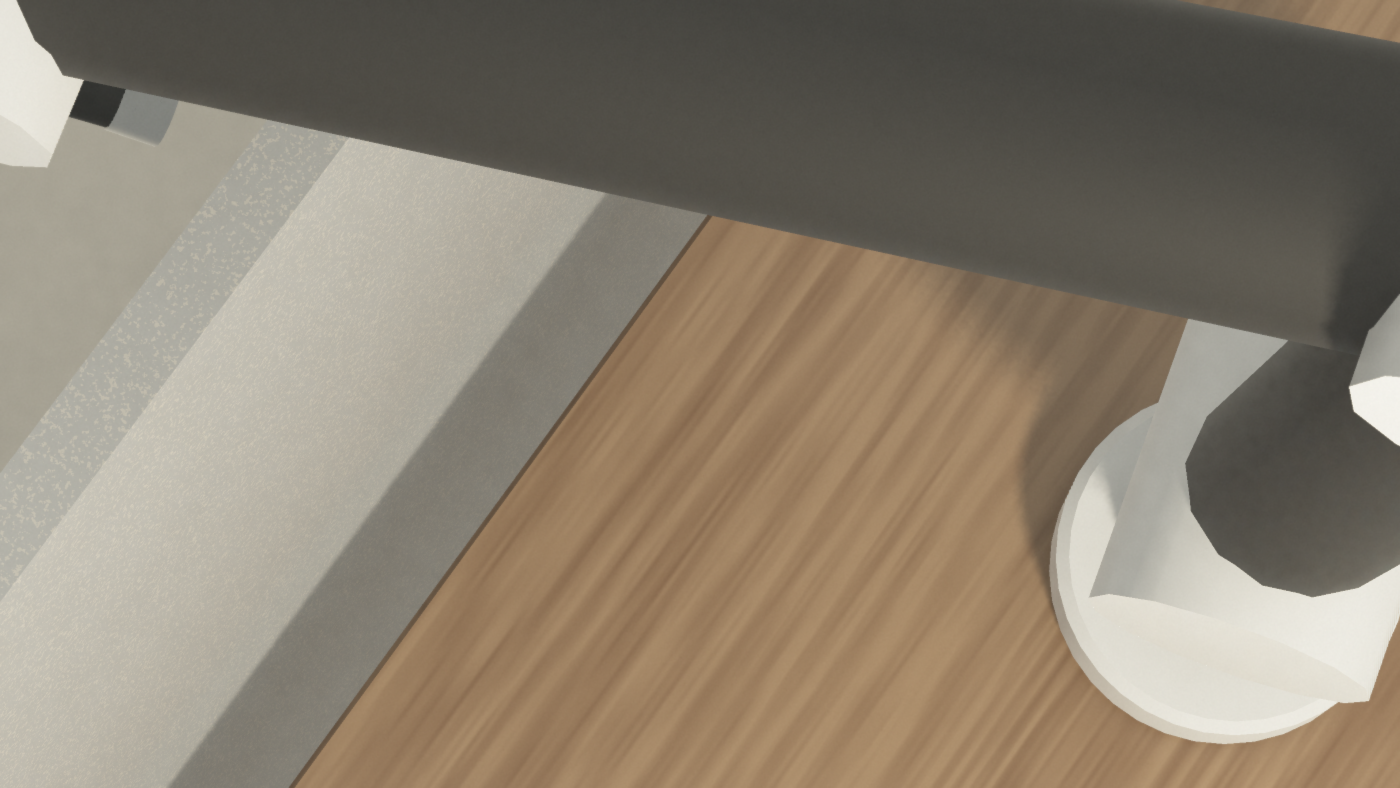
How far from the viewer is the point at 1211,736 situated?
1.29 m

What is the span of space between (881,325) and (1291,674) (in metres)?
0.23

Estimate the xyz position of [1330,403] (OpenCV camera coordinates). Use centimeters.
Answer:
(15.2, 0.2, 95.2)

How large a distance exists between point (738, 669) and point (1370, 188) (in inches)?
21.43

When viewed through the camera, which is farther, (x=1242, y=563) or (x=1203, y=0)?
(x=1203, y=0)

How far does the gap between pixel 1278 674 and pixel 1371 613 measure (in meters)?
0.05

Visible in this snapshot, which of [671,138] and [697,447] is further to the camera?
[697,447]

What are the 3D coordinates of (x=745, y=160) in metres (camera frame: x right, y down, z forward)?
(0.010, -0.050, 0.850)

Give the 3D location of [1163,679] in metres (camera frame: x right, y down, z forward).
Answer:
(0.150, 0.093, 1.277)

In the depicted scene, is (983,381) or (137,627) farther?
(983,381)

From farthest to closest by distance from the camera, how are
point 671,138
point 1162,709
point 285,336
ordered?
point 1162,709 → point 285,336 → point 671,138

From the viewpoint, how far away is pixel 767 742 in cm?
130.9

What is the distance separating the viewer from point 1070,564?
1285 mm

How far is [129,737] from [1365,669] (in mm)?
386

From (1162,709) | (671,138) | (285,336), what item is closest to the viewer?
(671,138)

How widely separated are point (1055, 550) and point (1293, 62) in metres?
0.49

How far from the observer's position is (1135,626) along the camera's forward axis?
46.78 inches

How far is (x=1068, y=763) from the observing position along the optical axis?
1.31 m

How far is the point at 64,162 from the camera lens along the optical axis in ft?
7.35

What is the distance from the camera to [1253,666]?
1.18m

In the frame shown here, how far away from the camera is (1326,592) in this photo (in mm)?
1123

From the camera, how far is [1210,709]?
127.6cm

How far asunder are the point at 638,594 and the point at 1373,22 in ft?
1.05
